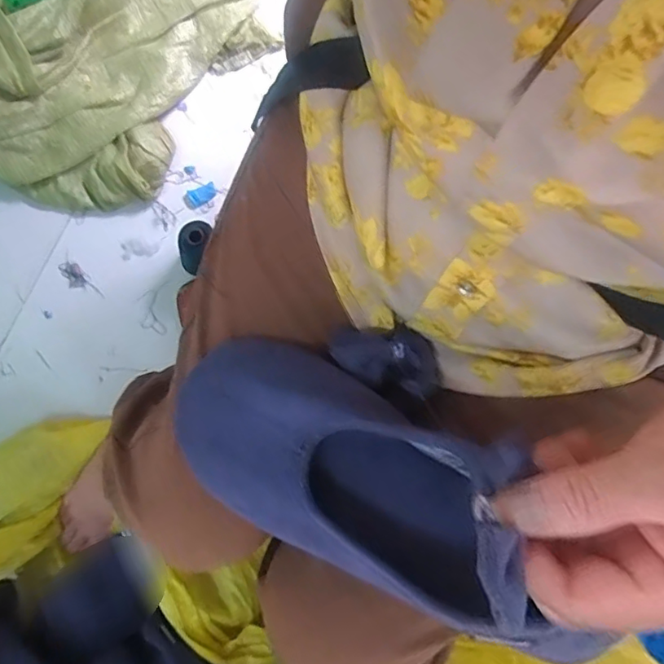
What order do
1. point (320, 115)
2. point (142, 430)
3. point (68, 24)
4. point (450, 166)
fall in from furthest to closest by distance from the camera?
point (68, 24)
point (142, 430)
point (320, 115)
point (450, 166)

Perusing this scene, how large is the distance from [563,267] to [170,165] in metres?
0.71

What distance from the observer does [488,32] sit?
187 millimetres

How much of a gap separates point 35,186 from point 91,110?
5.77 inches

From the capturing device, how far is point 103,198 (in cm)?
79.9

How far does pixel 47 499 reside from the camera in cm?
73.4

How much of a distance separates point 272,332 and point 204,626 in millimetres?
459

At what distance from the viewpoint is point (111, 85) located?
818 mm

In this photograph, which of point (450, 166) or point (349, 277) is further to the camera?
point (349, 277)

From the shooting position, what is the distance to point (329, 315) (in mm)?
364

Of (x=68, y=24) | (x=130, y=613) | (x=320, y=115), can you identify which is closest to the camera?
(x=320, y=115)

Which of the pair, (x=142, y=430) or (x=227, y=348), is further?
(x=142, y=430)

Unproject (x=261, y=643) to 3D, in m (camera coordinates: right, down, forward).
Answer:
(-0.087, 0.361, 0.691)

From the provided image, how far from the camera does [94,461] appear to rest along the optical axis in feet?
2.42

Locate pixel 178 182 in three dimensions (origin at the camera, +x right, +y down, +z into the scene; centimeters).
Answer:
(-24.2, -23.8, 83.9)

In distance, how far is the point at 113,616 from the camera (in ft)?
2.15

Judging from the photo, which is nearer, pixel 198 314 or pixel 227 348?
pixel 227 348

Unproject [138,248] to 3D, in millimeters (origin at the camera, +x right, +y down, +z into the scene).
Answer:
(-300, -129, 824)

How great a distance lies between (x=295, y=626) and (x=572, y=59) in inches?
12.99

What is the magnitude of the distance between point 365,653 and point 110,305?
629 millimetres

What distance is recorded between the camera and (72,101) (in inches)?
31.19

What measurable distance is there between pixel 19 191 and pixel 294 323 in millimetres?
654

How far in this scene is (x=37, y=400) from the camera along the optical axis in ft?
2.60
